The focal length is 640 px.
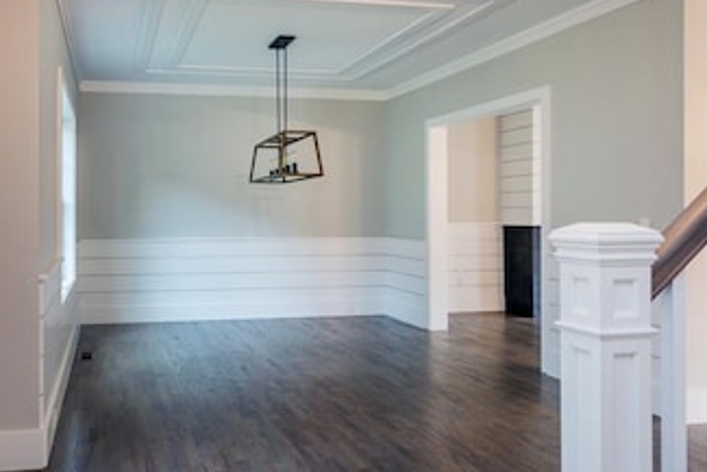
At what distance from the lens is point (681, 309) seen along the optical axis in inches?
56.6

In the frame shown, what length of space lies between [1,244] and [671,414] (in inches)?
104

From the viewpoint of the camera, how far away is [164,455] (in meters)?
3.21

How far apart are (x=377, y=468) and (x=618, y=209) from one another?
2.44 metres

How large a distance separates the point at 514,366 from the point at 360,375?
130 centimetres

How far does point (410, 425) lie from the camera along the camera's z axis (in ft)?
12.9

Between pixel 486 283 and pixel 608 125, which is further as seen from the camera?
pixel 486 283

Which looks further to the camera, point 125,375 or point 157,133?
point 157,133

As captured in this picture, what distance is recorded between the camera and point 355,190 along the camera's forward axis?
771cm

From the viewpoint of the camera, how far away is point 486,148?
8319 mm

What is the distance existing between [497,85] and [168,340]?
12.2ft

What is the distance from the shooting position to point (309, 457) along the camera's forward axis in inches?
131

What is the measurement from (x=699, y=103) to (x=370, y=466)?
2.80 m

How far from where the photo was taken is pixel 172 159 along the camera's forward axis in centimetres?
690

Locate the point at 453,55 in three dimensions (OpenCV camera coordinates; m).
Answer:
(0.84, -1.62, 5.94)

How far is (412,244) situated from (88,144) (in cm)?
366

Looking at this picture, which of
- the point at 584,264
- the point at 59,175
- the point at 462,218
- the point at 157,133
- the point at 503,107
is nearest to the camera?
the point at 584,264

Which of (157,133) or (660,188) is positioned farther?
(157,133)

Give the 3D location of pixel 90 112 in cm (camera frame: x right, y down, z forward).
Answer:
(-286, -135, 654)

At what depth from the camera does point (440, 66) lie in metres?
6.35

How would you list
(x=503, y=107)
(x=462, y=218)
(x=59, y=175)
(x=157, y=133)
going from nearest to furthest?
(x=59, y=175) < (x=503, y=107) < (x=157, y=133) < (x=462, y=218)

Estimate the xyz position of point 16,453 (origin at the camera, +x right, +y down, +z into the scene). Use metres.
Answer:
(-1.61, 1.04, 2.86)

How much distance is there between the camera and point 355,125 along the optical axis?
7639mm
